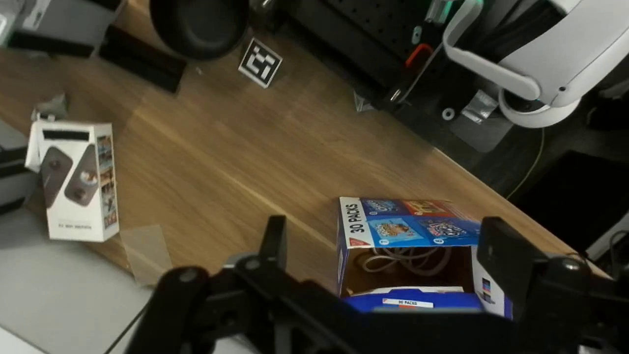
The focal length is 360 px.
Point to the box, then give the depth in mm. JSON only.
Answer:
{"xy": [403, 230], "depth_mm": 571}

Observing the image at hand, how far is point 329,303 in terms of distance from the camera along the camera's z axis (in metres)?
0.090

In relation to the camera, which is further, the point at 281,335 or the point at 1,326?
the point at 1,326

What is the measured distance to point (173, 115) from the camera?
28.46 inches

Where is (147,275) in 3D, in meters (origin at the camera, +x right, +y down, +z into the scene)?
(-0.375, 0.213, 0.803)

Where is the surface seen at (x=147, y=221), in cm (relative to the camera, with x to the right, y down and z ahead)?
(-36.4, 9.0, 77.9)

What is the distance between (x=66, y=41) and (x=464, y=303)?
785 mm

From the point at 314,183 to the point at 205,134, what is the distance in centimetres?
24.2

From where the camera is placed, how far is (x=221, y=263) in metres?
0.794

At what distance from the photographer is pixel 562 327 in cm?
8.1

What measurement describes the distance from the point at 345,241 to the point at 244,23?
41.3cm

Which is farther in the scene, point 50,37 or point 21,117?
point 21,117

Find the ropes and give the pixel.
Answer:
(430, 272)

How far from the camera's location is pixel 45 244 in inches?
29.61

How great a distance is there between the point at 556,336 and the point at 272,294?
66mm

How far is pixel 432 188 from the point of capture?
28.74 inches

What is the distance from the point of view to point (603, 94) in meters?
1.285

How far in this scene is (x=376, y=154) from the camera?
2.357 ft

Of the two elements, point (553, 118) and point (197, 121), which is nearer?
point (553, 118)
